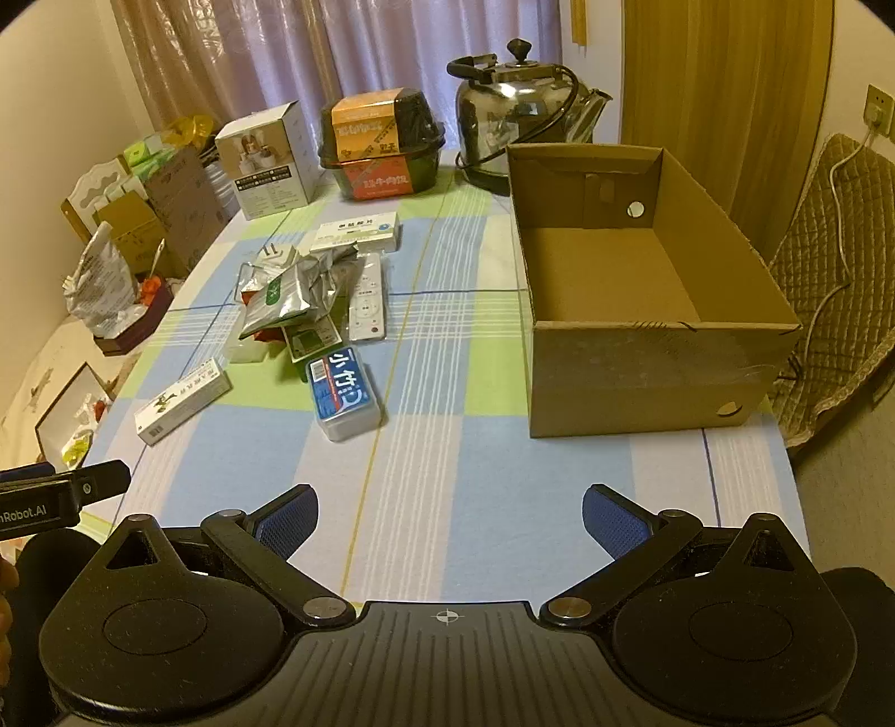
Of the counter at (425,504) and the long white carton, which one is farther from the camera?
long white carton

Of the white remote and the foil pouch, which one is farther from the camera?
white remote

Of the cardboard box and the blue-labelled plastic case, which one is farther from the camera?
blue-labelled plastic case

is the blue-labelled plastic case thinner than 0.09 m across
True or false?
True

Measure the width of the white remote from the image. [m] Digits only.
0.042

Distance, the cardboard box at (644,358) to the foil pouch at (286,294)? [m] Digits only.
0.322

